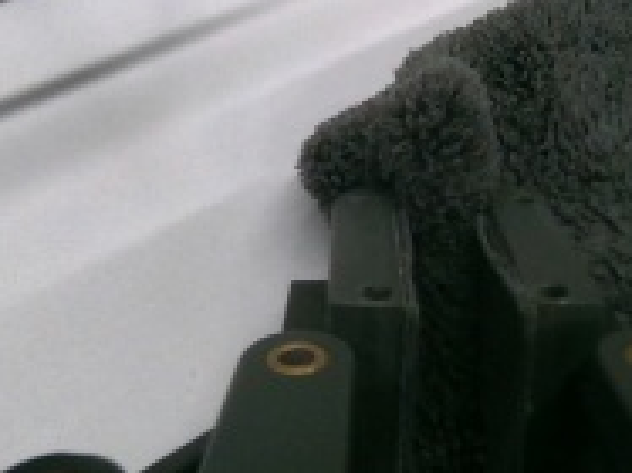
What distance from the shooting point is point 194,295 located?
4.35 inches

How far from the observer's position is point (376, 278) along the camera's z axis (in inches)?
3.05

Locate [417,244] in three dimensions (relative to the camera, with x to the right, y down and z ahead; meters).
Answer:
(0.013, 0.001, 0.090)

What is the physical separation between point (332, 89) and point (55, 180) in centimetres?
4.9

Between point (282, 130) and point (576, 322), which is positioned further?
point (282, 130)

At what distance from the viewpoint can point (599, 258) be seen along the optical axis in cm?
9.3

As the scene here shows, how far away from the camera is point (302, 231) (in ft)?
0.386

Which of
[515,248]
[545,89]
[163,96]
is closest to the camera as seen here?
[515,248]

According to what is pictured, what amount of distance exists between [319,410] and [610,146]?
0.203 feet

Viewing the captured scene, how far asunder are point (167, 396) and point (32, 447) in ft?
0.059

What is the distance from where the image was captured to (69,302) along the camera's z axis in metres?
0.107

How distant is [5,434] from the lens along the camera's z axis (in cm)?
9.9

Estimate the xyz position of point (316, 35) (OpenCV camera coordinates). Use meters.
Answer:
(0.000, -0.038, 0.135)

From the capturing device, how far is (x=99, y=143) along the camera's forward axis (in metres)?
0.118

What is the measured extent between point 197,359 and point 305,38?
2.46 inches

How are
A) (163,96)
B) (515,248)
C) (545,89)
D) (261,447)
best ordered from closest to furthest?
(261,447), (515,248), (545,89), (163,96)

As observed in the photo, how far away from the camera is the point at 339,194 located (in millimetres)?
94

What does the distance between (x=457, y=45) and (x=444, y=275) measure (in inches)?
1.37

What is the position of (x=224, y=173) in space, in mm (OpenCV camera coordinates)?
(-15, -10, 120)

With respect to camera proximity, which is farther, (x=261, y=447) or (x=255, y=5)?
(x=255, y=5)

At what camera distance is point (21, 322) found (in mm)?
105

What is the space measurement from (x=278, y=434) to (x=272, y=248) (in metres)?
0.058
